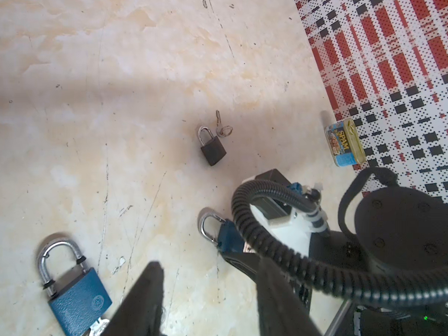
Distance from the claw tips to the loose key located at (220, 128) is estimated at 0.292 m.
